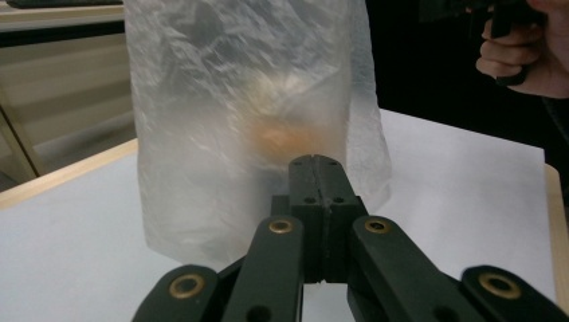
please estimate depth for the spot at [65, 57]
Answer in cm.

126.8 cm from the camera.

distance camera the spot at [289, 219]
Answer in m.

Roughly 0.075 m from the viewpoint.

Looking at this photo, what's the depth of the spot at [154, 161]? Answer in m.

Around 0.146 m.

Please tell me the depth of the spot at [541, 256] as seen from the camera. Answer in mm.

The depth is 283 mm.

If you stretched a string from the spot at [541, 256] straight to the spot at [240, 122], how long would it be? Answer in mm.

About 331 mm.

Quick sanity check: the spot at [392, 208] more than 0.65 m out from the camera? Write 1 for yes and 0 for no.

0

